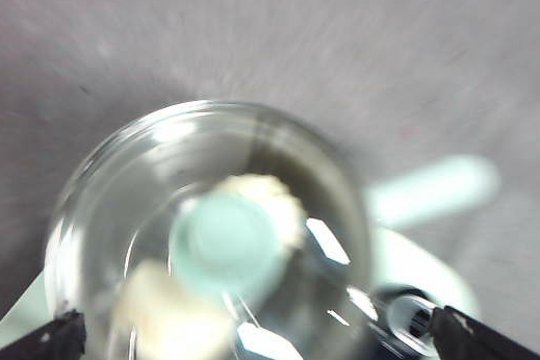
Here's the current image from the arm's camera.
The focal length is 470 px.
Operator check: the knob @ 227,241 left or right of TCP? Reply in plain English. Left.
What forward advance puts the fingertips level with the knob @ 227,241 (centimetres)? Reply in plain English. 6.3 centimeters more.
